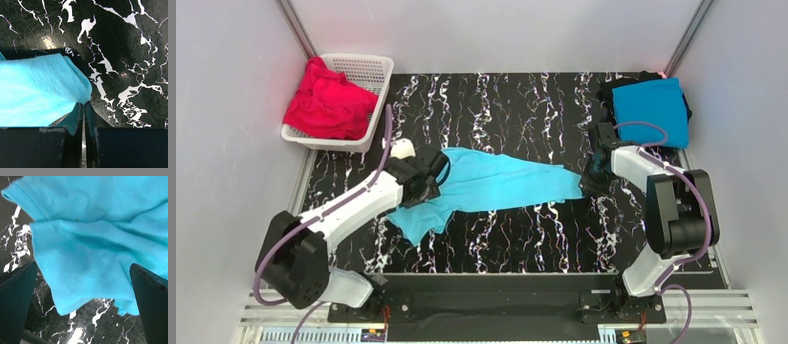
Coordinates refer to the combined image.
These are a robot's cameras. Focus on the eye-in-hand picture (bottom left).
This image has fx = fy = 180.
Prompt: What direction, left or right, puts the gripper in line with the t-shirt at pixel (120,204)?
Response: right

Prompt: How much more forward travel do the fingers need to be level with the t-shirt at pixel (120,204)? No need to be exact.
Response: 0.08 m

